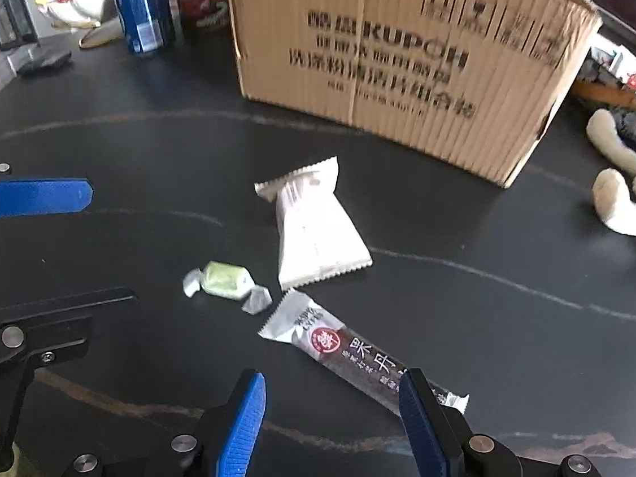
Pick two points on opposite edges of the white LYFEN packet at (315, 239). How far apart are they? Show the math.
Actual size ≈ 6.5 cm
Endpoints: (292, 172), (328, 278)
Apparent size = √((328 - 292)² + (278 - 172)²) = 112 px
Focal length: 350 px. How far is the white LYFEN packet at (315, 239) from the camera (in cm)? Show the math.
Distance from the camera = focal length × actual size / apparent size = 350 × 6.5 / 112 = 20.3 cm
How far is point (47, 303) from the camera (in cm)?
7.9
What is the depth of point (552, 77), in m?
0.14
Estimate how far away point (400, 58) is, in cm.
18.2
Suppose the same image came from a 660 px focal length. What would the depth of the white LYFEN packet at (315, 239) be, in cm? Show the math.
Distance from the camera = focal length × actual size / apparent size = 660 × 6.5 / 112 = 38.3 cm
